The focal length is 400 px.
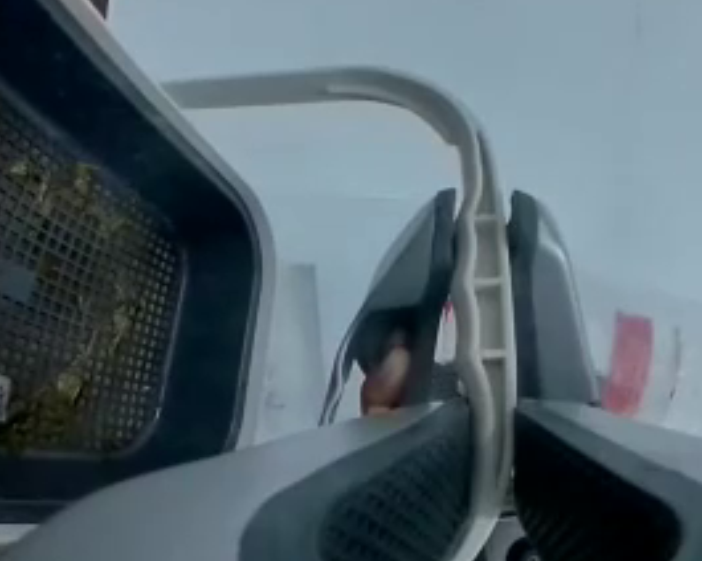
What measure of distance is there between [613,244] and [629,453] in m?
0.635

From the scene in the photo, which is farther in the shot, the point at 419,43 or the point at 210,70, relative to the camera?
the point at 210,70

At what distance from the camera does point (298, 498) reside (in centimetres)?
7.5

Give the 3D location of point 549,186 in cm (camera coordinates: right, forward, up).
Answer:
(31.7, 57.8, 15.0)

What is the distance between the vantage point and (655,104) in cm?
47.9

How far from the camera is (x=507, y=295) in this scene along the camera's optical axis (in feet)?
0.367

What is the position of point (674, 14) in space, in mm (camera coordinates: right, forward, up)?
(509, 420, 439)

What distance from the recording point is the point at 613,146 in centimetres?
52.5

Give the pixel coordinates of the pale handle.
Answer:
(319,88)

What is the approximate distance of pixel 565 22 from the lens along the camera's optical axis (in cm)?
49.0

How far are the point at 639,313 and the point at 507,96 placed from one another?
1.305 feet

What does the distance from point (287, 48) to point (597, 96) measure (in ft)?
1.774

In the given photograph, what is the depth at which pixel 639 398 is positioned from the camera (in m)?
0.426

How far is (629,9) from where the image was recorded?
0.446 m

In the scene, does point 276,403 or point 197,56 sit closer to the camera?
point 276,403

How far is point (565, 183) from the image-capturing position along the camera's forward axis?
568 mm

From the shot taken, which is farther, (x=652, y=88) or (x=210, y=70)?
(x=210, y=70)

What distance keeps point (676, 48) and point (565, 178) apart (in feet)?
1.005
